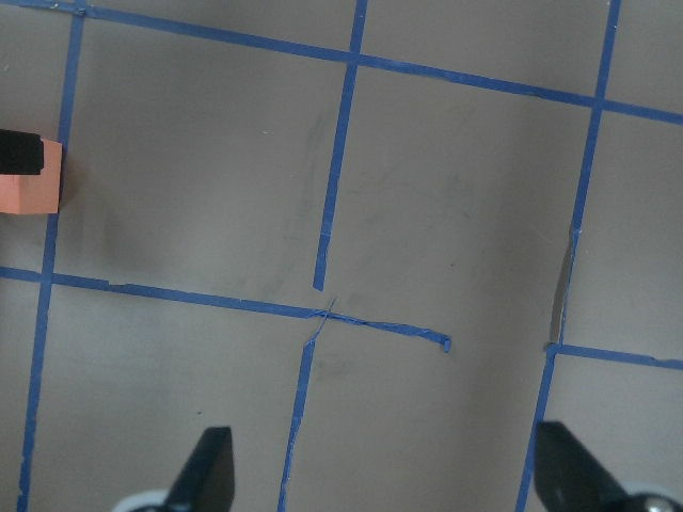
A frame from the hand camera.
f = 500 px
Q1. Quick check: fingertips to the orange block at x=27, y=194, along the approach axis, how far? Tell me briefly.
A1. 10.1 inches from the fingertips.

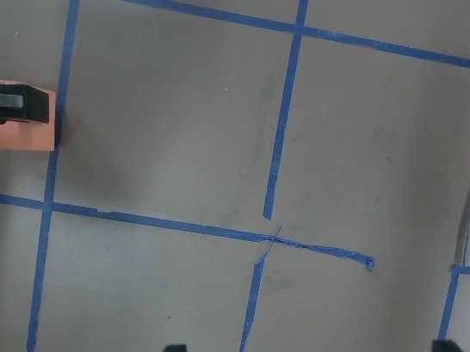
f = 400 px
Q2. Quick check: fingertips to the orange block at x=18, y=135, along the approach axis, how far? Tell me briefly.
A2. 10.6 inches from the fingertips.

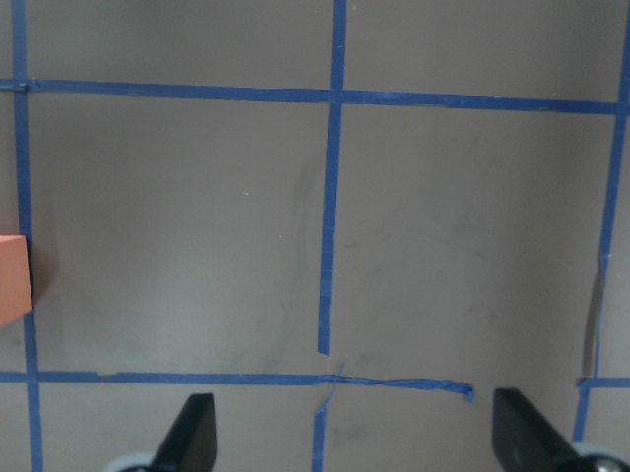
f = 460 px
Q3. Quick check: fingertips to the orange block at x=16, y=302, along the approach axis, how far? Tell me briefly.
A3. 7.6 inches from the fingertips.

